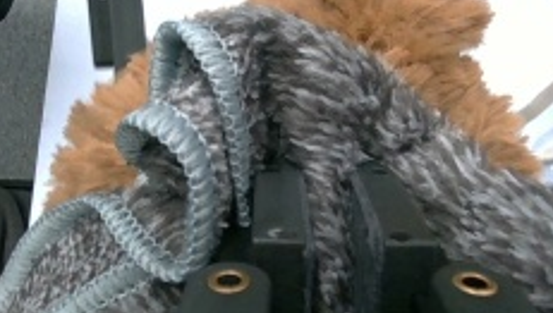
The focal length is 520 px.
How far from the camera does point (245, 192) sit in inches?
3.64

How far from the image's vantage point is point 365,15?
150 millimetres

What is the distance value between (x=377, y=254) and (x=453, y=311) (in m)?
0.015

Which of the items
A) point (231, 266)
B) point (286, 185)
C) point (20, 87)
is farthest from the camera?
point (20, 87)

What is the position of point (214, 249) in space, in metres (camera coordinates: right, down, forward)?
(-0.010, 0.016, 0.087)

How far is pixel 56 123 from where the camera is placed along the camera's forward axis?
373 mm

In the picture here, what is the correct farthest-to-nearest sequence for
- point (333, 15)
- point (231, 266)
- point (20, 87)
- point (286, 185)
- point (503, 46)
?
point (20, 87), point (503, 46), point (333, 15), point (286, 185), point (231, 266)

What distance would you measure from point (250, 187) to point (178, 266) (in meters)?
0.019

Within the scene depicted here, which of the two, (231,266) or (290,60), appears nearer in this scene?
(231,266)

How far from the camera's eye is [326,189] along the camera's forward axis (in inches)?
3.90

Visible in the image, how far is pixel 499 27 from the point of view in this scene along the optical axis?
20.18 inches

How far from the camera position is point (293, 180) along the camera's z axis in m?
0.093

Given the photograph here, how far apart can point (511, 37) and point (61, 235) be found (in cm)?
50.2

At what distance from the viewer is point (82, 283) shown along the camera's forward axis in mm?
94

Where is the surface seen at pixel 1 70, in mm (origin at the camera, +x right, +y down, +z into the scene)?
(-662, -207, 1237)

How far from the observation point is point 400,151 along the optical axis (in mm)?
111

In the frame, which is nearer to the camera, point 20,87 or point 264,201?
point 264,201

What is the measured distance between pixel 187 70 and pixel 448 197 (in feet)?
0.183

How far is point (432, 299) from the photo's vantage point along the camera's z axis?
6.8cm

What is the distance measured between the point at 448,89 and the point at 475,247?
0.073m

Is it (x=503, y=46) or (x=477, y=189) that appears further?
(x=503, y=46)

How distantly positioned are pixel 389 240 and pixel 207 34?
5.0 cm

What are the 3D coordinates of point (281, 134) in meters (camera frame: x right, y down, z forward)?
(0.001, -0.004, 0.104)
